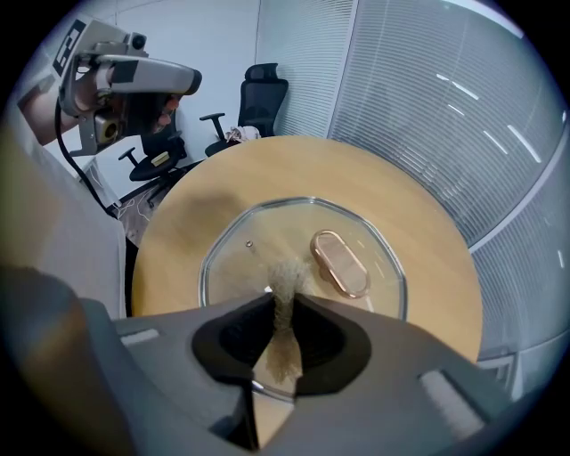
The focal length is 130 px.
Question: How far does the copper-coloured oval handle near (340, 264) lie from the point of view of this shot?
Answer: 4.5 in, roughly.

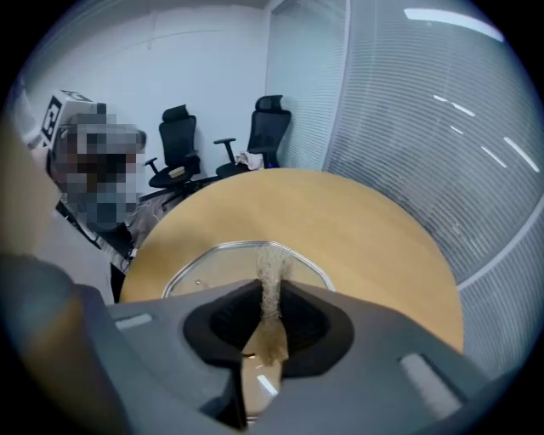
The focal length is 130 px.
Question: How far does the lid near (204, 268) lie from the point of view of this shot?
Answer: 8.7 in, roughly.

